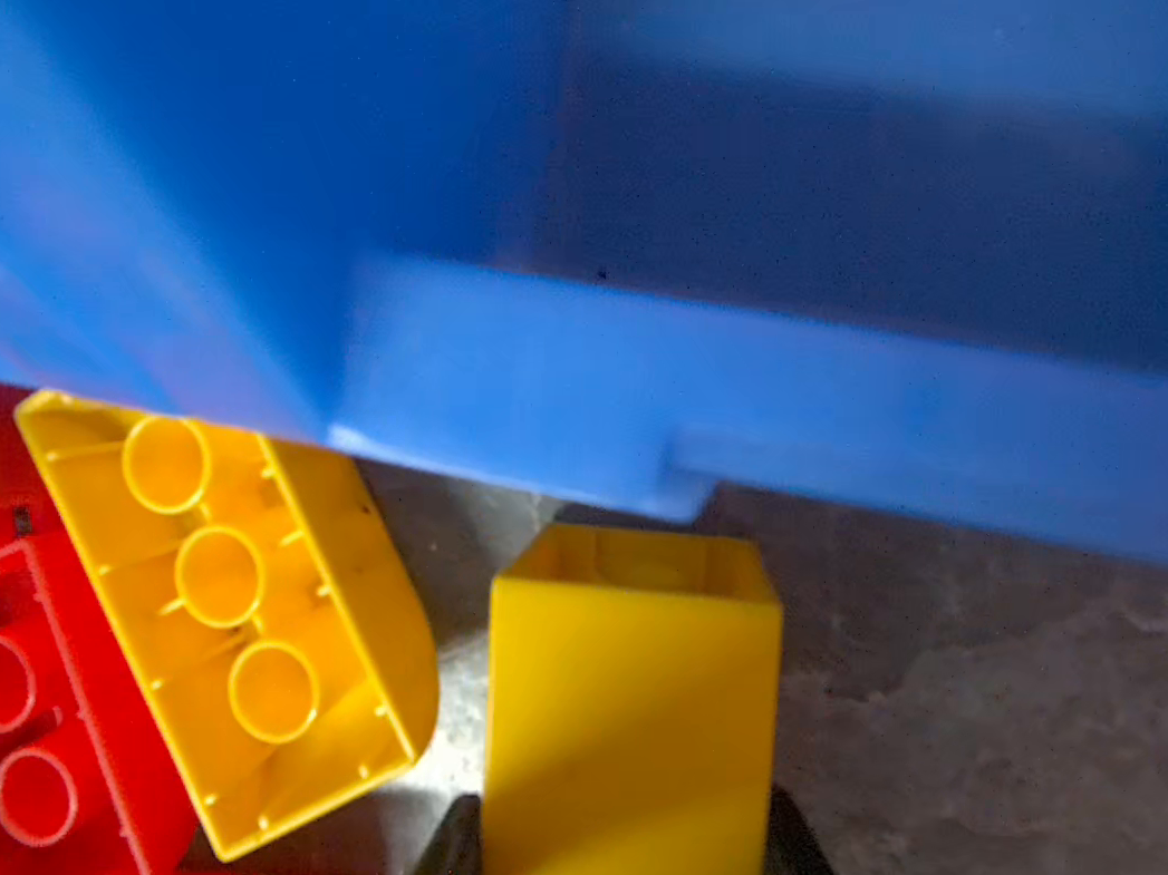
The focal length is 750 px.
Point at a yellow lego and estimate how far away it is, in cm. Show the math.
Pixel: (637, 621)
Opposite edges: (489, 740), (771, 761)
Apparent size = √((771 - 489)² + (761 - 740)²) = 283 px
Real size ≈ 3.1 cm
Depth = focal length × real size / apparent size = 750 × 3.1 / 283 = 8.2 cm
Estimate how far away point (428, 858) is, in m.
0.082
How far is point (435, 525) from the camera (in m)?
0.119
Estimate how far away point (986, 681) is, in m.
0.108
